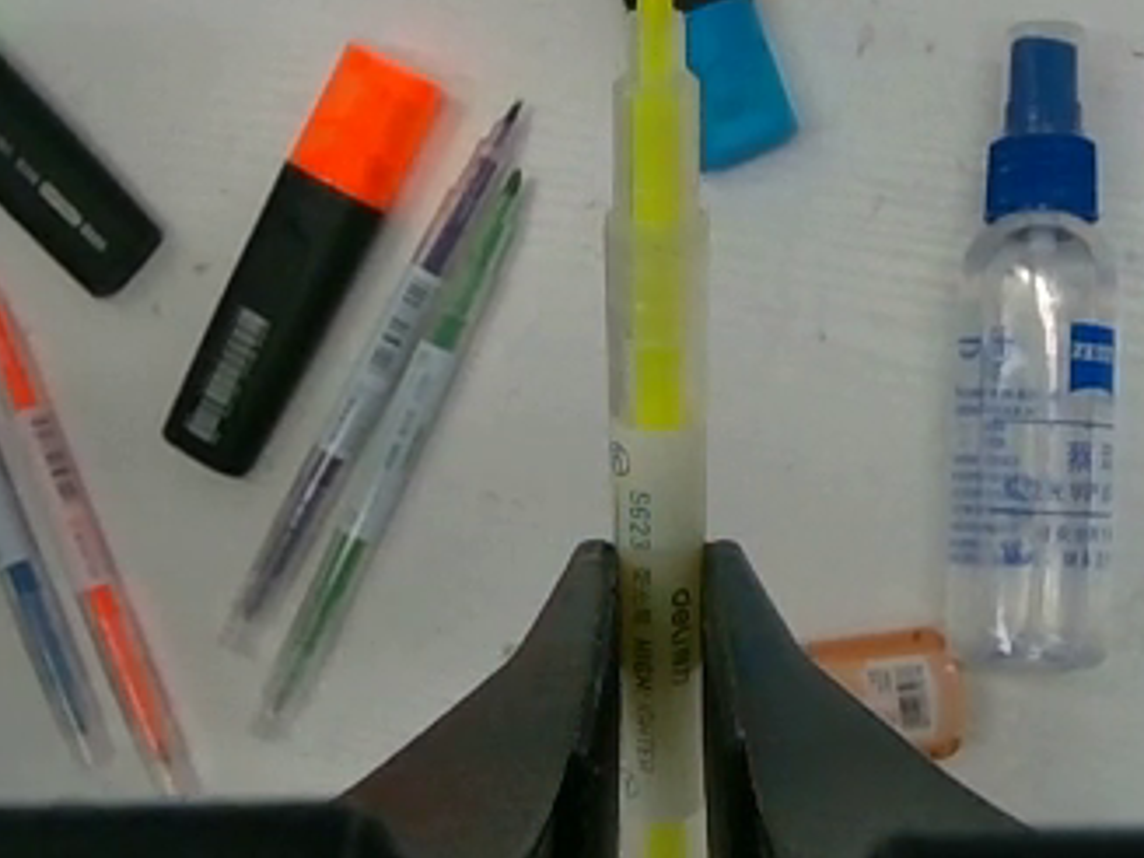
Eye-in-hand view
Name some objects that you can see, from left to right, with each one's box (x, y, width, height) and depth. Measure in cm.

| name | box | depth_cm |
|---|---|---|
| orange highlighter | [161, 46, 283, 430] | 31.5 |
| clear bottle | [948, 25, 168, 644] | 26.7 |

